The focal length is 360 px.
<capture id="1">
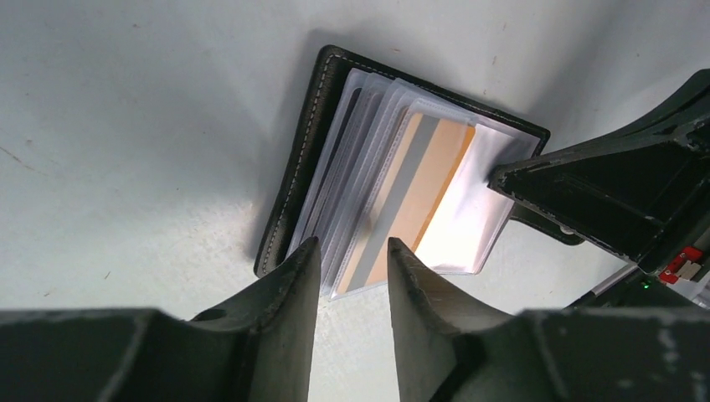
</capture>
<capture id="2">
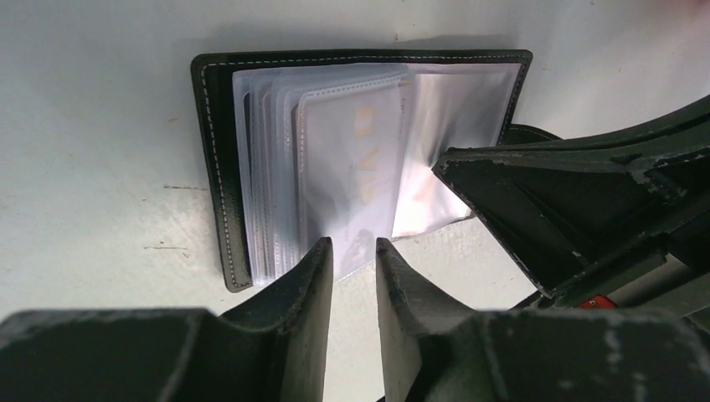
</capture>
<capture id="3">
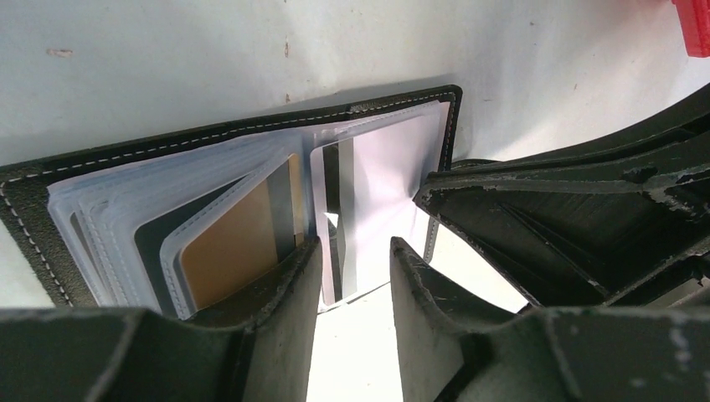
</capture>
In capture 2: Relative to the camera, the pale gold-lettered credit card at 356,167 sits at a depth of 5.8 inches.
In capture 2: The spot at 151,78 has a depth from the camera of 4.5 inches.
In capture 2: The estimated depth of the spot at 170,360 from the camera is 1.2 inches.
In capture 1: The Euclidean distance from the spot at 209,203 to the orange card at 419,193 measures 3.5 inches.
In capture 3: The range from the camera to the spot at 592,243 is 5.3 inches.
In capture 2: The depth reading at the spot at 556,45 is 7.6 inches.
